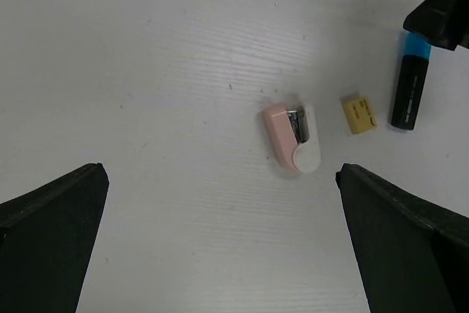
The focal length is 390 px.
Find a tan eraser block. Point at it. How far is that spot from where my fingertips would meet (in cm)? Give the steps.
Where the fingertips would meet: at (222, 172), depth ≈ 14.9 cm
Tan eraser block: at (358, 111), depth ≈ 37.2 cm
Forward = object depth - fingertip depth = 37.2 - 14.9 = 22.3 cm
Right of the fingertips ≈ 12.1 cm
Down from the fingertips ≈ -3.4 cm
Straight-line distance = √(forward² + right² + down²) = √(22.3² + 12.1² + (-3.4)²) = 25.6 cm
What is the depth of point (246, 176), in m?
0.353
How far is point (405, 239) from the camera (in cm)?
9.4
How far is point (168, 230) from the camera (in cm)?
33.3
